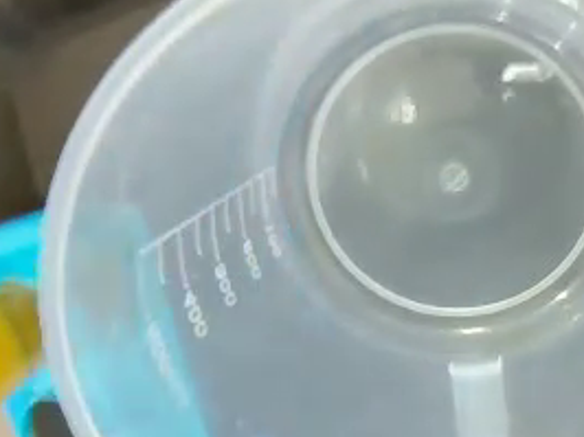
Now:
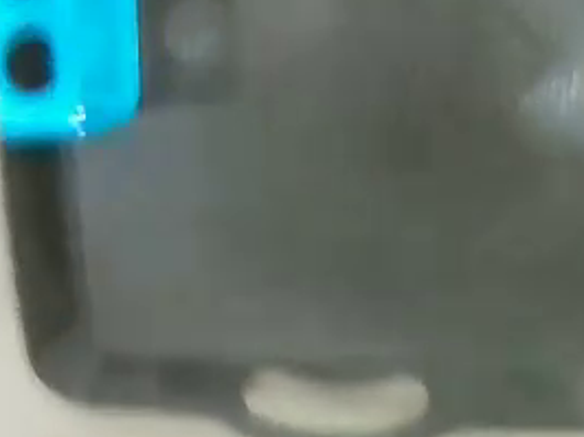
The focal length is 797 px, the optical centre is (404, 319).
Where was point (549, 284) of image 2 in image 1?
out of view
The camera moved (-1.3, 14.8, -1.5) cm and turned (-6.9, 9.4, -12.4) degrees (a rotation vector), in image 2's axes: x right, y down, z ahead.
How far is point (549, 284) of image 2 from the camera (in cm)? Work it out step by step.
Same point in image 1: out of view, so can't triangulate
Depth ≈ 34.8 cm
